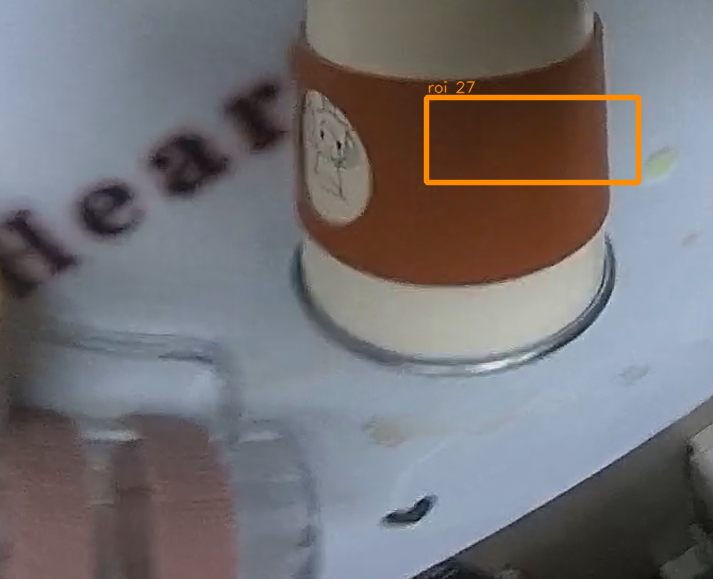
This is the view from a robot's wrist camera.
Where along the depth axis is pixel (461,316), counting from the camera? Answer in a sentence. In this image, the depth of pixel (461,316) is roughly 15.4 cm.
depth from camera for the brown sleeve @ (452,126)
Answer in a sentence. Looking through the camera, the brown sleeve @ (452,126) is about 13.4 cm away.
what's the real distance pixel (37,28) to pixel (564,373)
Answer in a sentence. The 3D distance between pixel (37,28) and pixel (564,373) comes to 26.4 cm.
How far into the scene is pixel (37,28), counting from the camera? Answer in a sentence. The depth of pixel (37,28) is 16.2 cm.
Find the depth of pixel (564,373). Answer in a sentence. The camera's distance to pixel (564,373) comes out to 34.5 cm.
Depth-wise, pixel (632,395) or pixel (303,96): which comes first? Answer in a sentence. Of pixel (632,395) and pixel (303,96), the one in front from the camera's view is pixel (303,96).
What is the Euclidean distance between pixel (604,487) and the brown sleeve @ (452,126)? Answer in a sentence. The estimated distance from the brown sleeve @ (452,126) to pixel (604,487) is 255.3 cm.
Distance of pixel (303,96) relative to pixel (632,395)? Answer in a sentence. Taking depth into account, pixel (632,395) and pixel (303,96) are 29.7 cm apart.
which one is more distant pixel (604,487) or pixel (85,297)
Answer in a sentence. As for pixel (604,487) and pixel (85,297), the farther away is pixel (604,487).
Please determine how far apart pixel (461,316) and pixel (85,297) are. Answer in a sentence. Taking depth into account, pixel (461,316) and pixel (85,297) are 11.9 cm apart.
